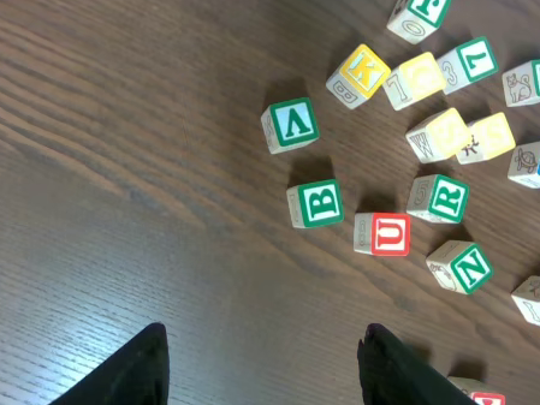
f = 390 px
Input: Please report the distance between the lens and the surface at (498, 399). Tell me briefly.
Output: Along the camera's viewing axis, the surface at (498, 399) is 29.7 centimeters out.
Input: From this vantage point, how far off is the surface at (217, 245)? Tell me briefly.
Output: Along the camera's viewing axis, the surface at (217, 245) is 28.6 centimeters out.
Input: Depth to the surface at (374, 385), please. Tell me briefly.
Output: The z-distance from the camera to the surface at (374, 385) is 8.3 centimeters.
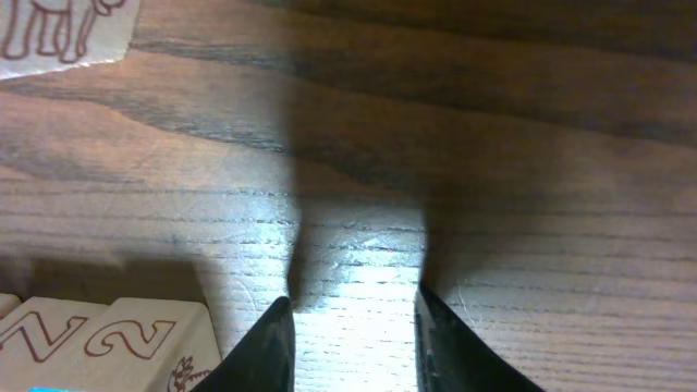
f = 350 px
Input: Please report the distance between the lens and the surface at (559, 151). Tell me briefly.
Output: Along the camera's viewing axis, the surface at (559, 151) is 7.5 centimeters out.
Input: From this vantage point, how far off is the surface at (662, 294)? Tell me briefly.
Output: Along the camera's viewing axis, the surface at (662, 294) is 8.7 centimeters out.
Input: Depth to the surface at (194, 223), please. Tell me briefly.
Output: The z-distance from the camera to the surface at (194, 223) is 9.3 centimeters.
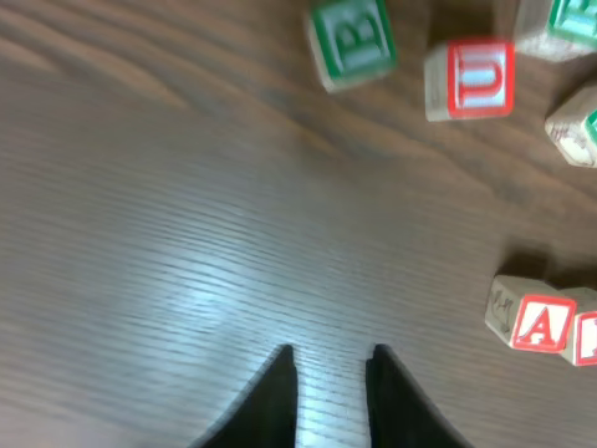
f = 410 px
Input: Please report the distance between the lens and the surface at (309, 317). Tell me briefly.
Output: Along the camera's viewing axis, the surface at (309, 317) is 22.2 centimeters out.
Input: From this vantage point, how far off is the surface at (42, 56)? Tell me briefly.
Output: Along the camera's viewing axis, the surface at (42, 56) is 19.2 centimeters out.
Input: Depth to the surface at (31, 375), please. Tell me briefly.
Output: The z-distance from the camera to the surface at (31, 375) is 22.5 centimeters.
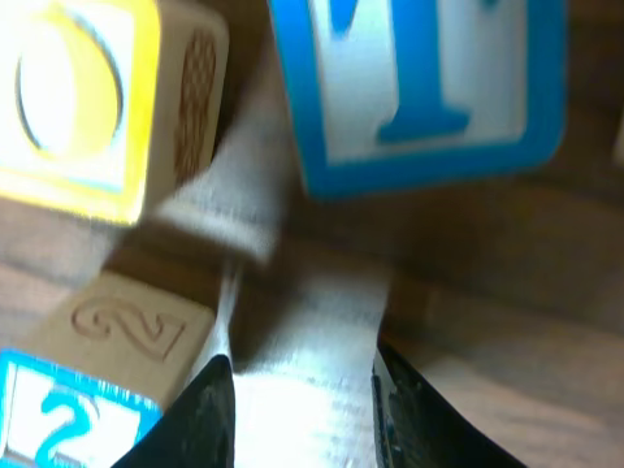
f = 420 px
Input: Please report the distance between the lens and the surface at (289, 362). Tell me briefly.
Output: Along the camera's viewing axis, the surface at (289, 362) is 9.9 centimeters out.
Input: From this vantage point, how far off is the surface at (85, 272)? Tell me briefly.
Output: Along the camera's viewing axis, the surface at (85, 272) is 9.5 centimeters out.
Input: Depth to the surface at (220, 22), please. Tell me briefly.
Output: The z-distance from the camera to the surface at (220, 22) is 7.0 centimeters.
